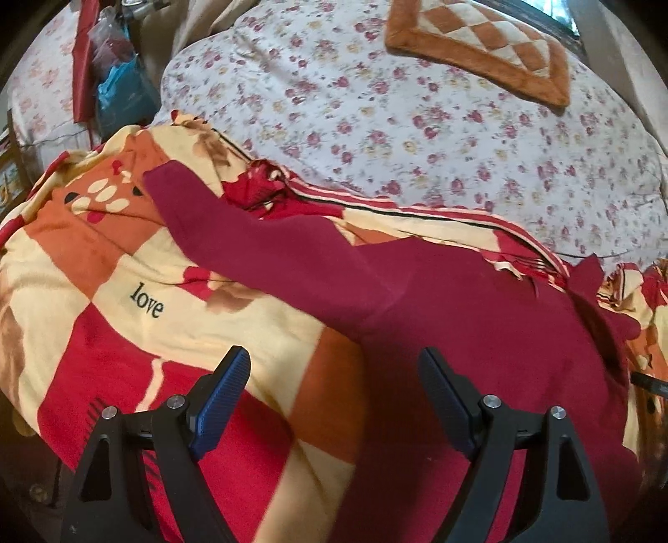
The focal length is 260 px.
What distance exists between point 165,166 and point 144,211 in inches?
3.08

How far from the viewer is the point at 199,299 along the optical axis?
238 millimetres

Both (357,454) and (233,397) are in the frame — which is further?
(357,454)

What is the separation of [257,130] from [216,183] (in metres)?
0.148

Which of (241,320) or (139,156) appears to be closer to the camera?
(241,320)

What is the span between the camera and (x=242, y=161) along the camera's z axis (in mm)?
394

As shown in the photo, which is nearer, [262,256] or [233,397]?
[233,397]

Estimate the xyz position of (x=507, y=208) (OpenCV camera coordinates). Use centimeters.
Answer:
(30.4, -12.7, 36.4)

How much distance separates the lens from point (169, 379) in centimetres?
16.2

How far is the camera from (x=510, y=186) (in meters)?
0.355

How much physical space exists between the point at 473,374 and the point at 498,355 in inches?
1.72

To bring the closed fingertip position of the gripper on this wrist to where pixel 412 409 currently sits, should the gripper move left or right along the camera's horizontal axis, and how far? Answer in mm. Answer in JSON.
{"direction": "right", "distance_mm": 54}

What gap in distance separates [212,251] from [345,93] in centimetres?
36.5

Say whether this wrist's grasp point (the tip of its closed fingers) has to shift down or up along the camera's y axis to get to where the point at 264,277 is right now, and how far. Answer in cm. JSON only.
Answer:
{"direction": "up", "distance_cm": 3.8}

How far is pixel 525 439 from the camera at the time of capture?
51mm

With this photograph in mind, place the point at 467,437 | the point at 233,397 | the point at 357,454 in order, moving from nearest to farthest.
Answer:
1. the point at 467,437
2. the point at 233,397
3. the point at 357,454

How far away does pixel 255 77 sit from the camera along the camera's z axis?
39.4 centimetres

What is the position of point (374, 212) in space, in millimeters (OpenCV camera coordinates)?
(63, -107, 395)

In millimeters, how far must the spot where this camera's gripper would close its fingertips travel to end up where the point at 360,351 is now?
80

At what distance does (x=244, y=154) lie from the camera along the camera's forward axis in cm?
41.8

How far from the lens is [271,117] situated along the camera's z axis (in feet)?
1.320

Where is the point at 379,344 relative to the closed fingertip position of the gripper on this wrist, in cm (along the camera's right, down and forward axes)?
(3.4, 1.4, 5.8)

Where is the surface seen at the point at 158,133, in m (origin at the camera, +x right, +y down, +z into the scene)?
(-0.323, -0.269, 0.332)

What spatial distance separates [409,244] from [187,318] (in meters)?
0.267

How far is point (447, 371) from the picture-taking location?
0.090 metres

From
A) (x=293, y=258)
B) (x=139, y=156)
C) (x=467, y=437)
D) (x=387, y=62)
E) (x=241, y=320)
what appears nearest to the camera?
(x=467, y=437)

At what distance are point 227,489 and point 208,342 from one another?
0.389 feet
